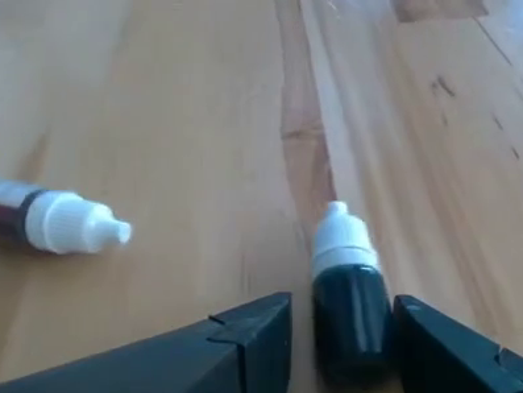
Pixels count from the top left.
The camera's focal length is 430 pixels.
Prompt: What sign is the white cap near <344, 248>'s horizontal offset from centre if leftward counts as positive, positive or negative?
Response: Negative

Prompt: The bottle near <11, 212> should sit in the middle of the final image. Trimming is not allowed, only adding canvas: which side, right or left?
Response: Left

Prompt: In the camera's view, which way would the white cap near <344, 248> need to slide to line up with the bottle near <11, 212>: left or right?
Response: Left

